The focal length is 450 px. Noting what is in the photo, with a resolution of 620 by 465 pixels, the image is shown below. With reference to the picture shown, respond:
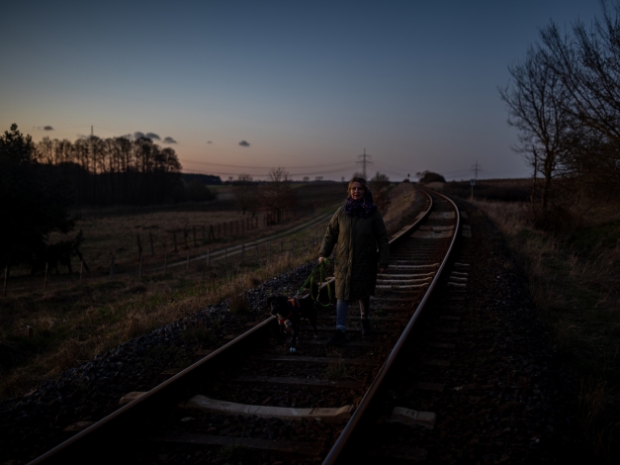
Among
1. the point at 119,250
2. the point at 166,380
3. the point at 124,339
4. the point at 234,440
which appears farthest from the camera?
the point at 119,250

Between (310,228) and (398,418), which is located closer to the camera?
(398,418)

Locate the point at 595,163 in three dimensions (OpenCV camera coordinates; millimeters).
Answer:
(9660, -2323, 15202)

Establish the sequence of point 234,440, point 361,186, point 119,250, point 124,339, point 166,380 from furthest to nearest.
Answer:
point 119,250, point 124,339, point 361,186, point 166,380, point 234,440

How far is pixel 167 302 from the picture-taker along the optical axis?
11.1 meters

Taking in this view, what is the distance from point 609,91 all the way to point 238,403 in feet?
46.1

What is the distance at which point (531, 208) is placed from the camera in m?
19.8

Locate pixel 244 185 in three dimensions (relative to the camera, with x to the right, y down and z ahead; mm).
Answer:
(-10400, -7491, 72456)

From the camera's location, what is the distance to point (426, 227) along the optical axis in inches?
678

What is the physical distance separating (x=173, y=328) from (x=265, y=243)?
2667 cm

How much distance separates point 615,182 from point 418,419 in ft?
48.9

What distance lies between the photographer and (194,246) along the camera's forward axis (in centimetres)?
3368

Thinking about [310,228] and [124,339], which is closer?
[124,339]

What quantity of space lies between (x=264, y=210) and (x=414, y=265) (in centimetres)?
4305

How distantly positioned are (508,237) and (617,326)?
849cm

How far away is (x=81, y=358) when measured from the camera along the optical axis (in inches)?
244

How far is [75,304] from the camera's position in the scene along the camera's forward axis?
15.4 m

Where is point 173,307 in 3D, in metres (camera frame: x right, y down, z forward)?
(-2.56, 1.40, 8.55)

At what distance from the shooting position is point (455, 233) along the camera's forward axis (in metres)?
13.5

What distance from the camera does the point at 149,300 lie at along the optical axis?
42.0ft

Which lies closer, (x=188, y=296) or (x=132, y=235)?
(x=188, y=296)

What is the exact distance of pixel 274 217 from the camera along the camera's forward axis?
171 feet

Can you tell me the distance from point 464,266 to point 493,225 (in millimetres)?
8850
